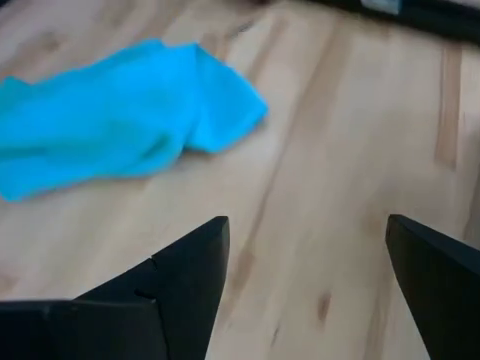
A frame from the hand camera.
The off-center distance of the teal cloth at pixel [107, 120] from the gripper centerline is 15cm left.
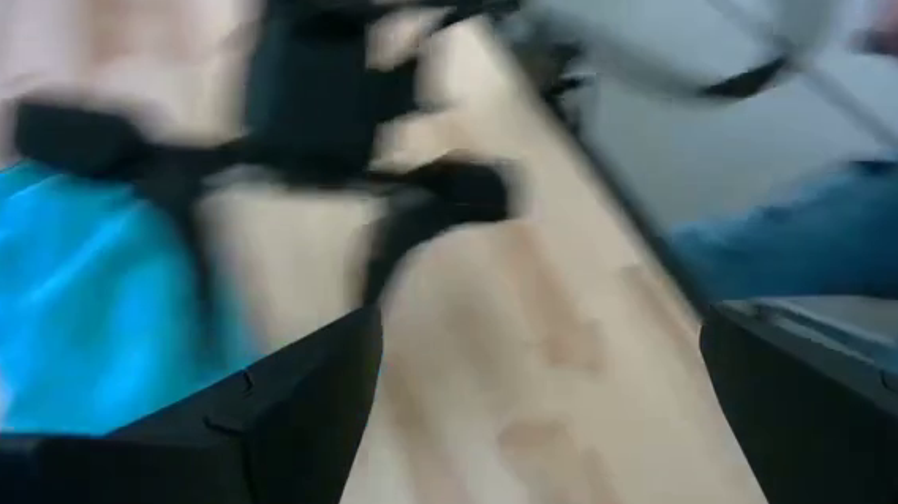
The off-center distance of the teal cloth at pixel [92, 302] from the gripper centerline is 21cm left.
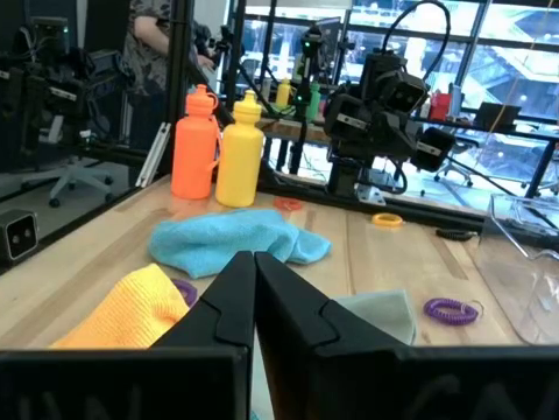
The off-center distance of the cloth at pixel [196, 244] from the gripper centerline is 4cm left.
